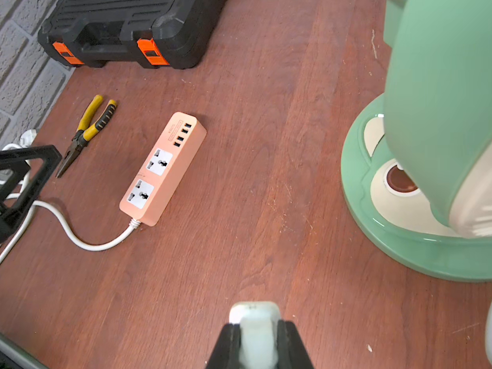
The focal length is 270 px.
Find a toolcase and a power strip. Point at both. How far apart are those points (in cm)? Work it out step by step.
Toolcase: pixel (140, 7), depth ≈ 46.9 cm
Power strip: pixel (147, 196), depth ≈ 36.9 cm
Offset across the image ≈ 31.4 cm
Depth offset = 46.9 - 36.9 = 10.0 cm
Straight-line distance = sqrt(offset across the image^2 + depth offset^2) = sqrt(31.4^2 + 10.0^2) = 33.0 cm
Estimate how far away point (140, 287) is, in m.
0.36
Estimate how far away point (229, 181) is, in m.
0.38
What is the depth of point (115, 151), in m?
0.47
